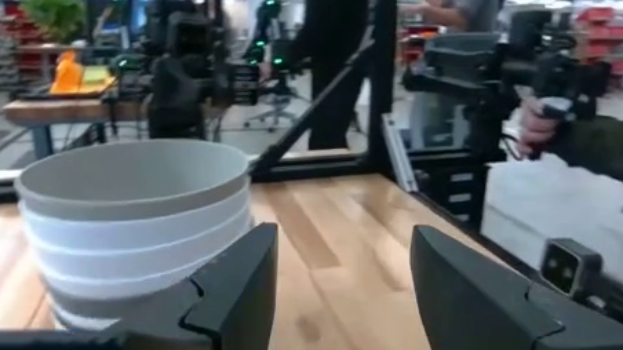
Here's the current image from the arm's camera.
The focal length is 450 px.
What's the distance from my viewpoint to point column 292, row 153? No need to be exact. 34 inches
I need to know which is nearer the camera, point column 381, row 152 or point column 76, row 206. point column 76, row 206
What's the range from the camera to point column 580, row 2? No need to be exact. 166 inches
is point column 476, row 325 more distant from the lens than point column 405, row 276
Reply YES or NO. NO
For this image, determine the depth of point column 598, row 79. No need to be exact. 26 inches
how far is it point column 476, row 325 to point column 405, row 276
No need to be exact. 17 inches
